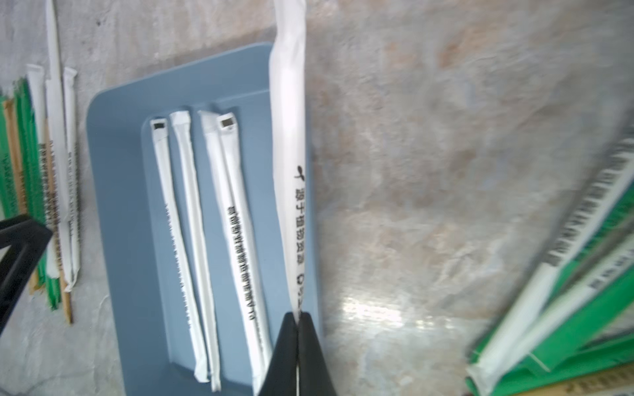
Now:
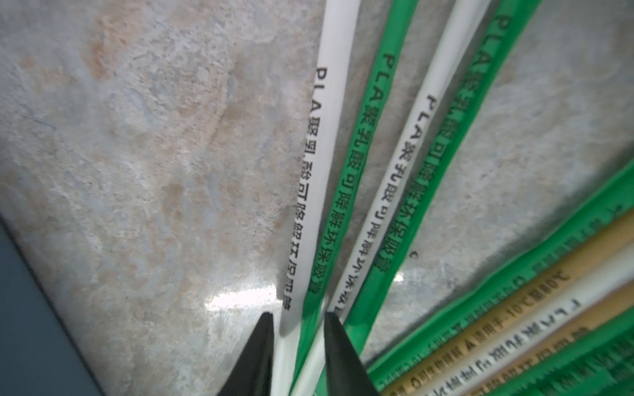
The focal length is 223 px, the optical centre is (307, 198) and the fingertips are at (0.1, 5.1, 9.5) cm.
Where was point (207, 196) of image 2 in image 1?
[495, 166]
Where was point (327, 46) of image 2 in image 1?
out of view
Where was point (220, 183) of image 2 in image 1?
[511, 159]
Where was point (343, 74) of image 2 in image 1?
out of view
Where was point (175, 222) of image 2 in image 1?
[455, 179]
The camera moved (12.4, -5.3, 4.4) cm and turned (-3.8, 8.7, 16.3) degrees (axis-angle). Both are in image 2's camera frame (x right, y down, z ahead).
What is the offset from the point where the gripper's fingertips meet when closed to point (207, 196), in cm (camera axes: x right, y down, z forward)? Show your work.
Match in image 1: (495, 166)
Lens distortion: small
Corrected for the turn = (495, 166) rotated by (3.8, -8.7, -16.3) degrees = (430, 112)
Parallax in x = 430 - 207 = 223 px
Pixels from centre = 430 - 307 = 123 px
Depth = (focal length * move right - pixels from centre * move ahead) / parallax = (223 * 12.4 - 123 * 4.4) / 223 = (2765.2 - 541.2) / 223 = 2224 / 223 = 10.0 cm
Right of the camera = (x - centre x) * depth / focal length = (207 - 307) * 10.0 / 223 = -4.5 cm
Down from the camera = (y - centre y) * depth / focal length = (196 - 198) * 10.0 / 223 = -0.1 cm
From the fingertips = (right, down, depth) - fingertips = (-4.5, -0.1, 10.0) - (0.1, 5.1, 9.5) = (-4.6, -5.2, 0.5) cm
Is that point where the fingertips would close? no
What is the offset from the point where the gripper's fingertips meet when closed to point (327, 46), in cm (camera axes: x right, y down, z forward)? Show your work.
Match in image 1: out of view, so can't triangulate
Depth ~ 7.6 cm
Right of the camera ~ 0.7 cm
Down from the camera ~ -4.8 cm
From the fingertips = (right, down, depth) - fingertips = (0.7, -4.8, 7.6) - (0.1, 5.1, 9.5) = (0.6, -9.9, -1.9) cm
Is that point where the fingertips would close? no
